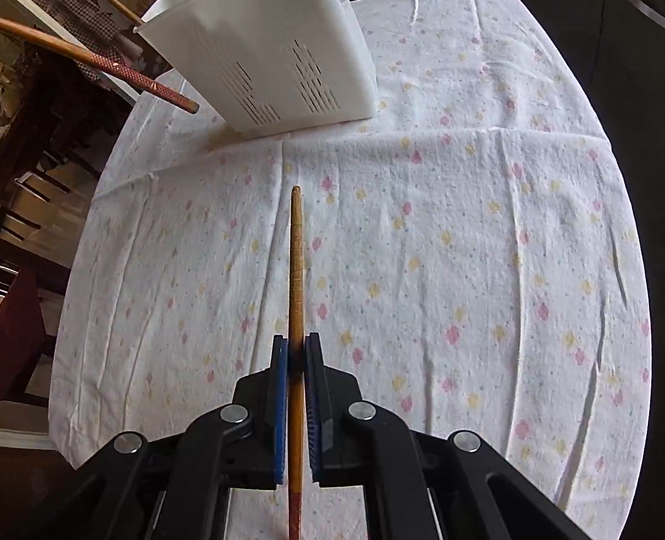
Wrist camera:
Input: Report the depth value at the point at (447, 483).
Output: Approx. 6.7 cm.
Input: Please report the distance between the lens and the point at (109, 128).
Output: Approx. 154.2 cm.
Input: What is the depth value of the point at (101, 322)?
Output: Approx. 30.1 cm.
